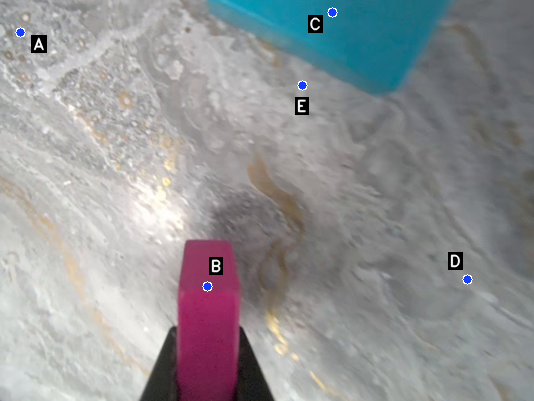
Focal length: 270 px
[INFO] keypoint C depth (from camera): 8 centimetres
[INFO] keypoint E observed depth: 9 centimetres
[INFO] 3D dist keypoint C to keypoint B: 8 centimetres
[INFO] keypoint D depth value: 11 centimetres
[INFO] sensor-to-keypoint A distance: 8 centimetres
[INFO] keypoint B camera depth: 7 centimetres
